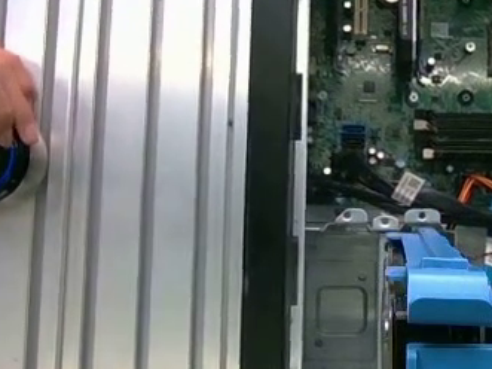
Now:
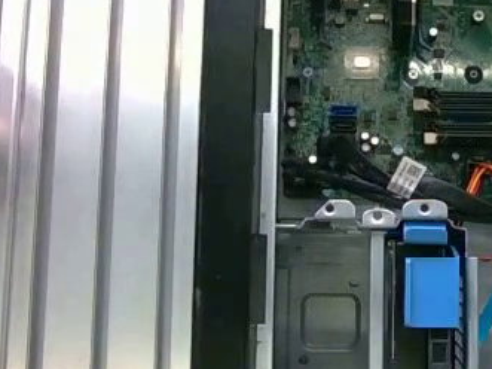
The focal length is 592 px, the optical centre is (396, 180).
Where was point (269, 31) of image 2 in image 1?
[299, 76]
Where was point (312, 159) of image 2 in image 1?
[327, 171]
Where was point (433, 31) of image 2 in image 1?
[431, 61]
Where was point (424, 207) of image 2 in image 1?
[422, 214]
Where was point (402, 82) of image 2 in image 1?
[403, 104]
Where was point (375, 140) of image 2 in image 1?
[380, 155]
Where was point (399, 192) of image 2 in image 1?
[401, 201]
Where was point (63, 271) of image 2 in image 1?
[110, 267]
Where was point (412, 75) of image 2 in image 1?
[413, 98]
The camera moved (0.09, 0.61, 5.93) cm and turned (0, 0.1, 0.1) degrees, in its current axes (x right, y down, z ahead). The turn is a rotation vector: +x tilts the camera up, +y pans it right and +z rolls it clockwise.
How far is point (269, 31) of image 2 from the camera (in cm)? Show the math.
In image 1: (299, 76)
Lens distortion: small
Without the rotation = (299, 76) rotated by (0, -0.1, -0.1) degrees = (298, 76)
Parallax in y = 76 - 31 = 45 px
Pixels from centre = 76 - 180 = -104 px
Depth = (focal length · move down - pixels from centre · move ahead) / parallax = (592 · 0.61 - (-104) · 5.93) / 45 = (361.12 - (-616.72)) / 45 = 977.84 / 45 = 21.7 cm
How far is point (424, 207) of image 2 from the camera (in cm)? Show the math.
In image 1: (422, 214)
Lens distortion: small
Without the rotation = (422, 214) rotated by (0, -0.1, -0.1) degrees = (421, 214)
Parallax in y = 214 - 207 = 7 px, too small to triangulate
Depth ≈ 22.9 cm
